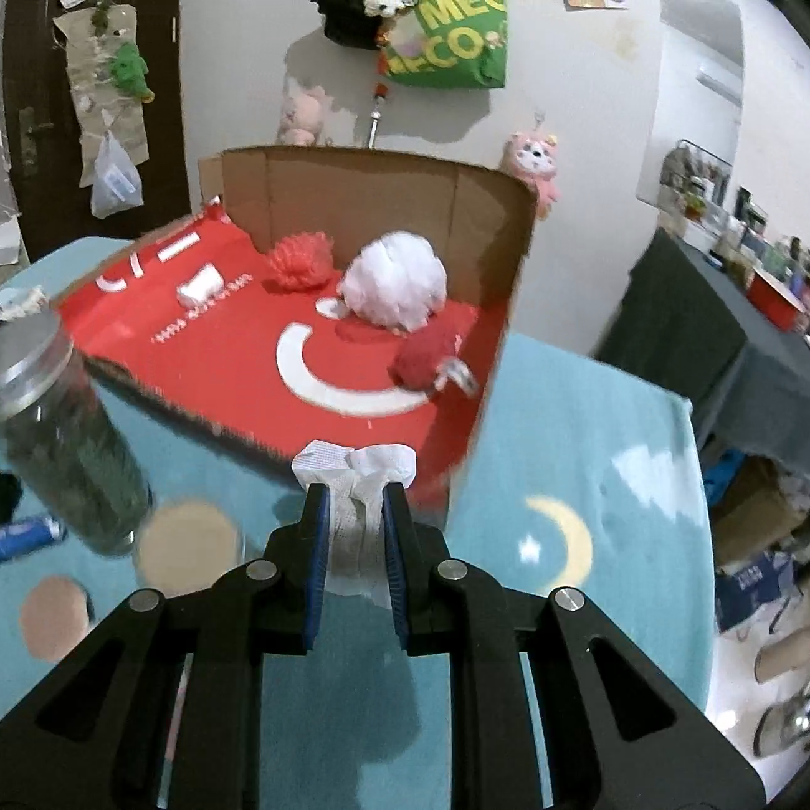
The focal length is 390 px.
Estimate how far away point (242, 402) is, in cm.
25.7
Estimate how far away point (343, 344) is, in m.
0.310
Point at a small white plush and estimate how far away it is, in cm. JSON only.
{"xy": [392, 285], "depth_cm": 29.8}
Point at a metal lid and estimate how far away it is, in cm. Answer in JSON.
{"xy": [25, 356], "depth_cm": 9.9}
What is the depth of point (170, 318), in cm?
33.8
